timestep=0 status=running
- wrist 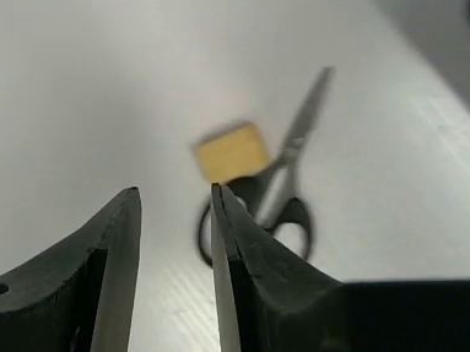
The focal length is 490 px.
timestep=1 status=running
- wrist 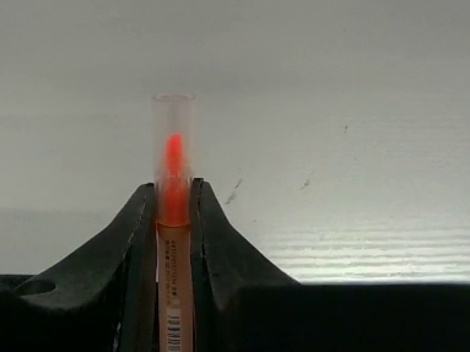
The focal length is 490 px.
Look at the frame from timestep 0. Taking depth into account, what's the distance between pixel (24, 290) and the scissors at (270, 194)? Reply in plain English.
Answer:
Straight-line distance, pixel (24, 290) to the scissors at (270, 194): 19.0 cm.
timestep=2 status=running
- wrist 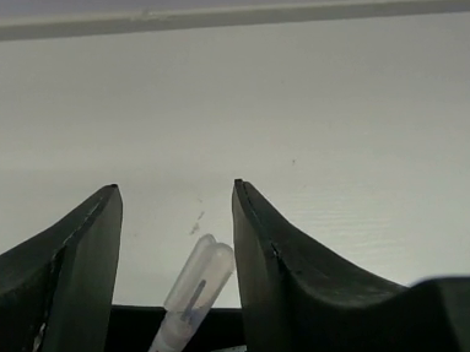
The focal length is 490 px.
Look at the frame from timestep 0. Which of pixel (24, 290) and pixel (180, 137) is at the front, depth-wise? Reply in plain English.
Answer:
When pixel (24, 290) and pixel (180, 137) are compared by distance to the camera, the closer is pixel (24, 290).
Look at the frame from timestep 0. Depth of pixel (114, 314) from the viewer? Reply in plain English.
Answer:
Seen from the camera, pixel (114, 314) lies at a depth of 10.0 cm.
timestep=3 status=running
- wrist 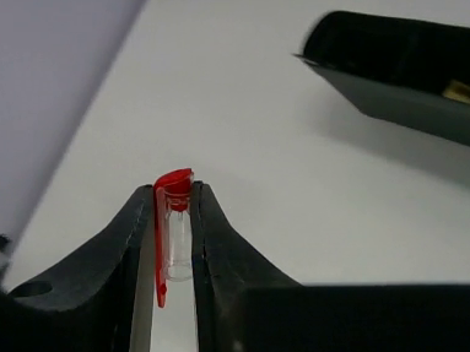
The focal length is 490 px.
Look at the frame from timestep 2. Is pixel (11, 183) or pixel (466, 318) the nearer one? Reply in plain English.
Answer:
Of pixel (466, 318) and pixel (11, 183), the one nearer the lens is pixel (466, 318).
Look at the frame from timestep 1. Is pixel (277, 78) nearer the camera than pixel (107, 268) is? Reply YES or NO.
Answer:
NO
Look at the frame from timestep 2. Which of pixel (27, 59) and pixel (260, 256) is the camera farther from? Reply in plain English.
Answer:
As for pixel (27, 59) and pixel (260, 256), the farther away is pixel (27, 59).
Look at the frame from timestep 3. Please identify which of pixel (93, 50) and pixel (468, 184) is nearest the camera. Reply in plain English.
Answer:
Looking at pixel (93, 50) and pixel (468, 184), what sits nearer the lens is pixel (468, 184).
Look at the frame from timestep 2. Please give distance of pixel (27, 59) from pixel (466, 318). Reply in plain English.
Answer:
The estimated distance from pixel (466, 318) to pixel (27, 59) is 42.7 cm.
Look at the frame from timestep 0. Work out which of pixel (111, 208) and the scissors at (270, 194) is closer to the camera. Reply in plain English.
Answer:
Of the scissors at (270, 194) and pixel (111, 208), the one nearer the lens is pixel (111, 208).
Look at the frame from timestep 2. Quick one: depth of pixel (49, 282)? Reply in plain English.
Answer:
The camera is separated from pixel (49, 282) by 7.8 cm.
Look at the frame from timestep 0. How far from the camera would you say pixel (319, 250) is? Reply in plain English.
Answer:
The distance from the camera to pixel (319, 250) is 25.7 cm.
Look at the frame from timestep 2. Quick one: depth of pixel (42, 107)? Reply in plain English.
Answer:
As far as I can tell, pixel (42, 107) is 36.6 cm from the camera.
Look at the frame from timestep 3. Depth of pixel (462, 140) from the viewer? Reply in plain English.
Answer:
The camera's distance to pixel (462, 140) comes out to 37.6 cm.
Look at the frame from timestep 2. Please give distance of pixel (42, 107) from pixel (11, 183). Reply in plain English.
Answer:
Pixel (42, 107) and pixel (11, 183) are 7.2 cm apart.
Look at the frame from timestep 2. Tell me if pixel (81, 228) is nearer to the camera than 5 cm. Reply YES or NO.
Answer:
NO
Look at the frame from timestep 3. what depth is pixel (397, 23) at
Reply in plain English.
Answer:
As far as I can tell, pixel (397, 23) is 35.0 cm from the camera.
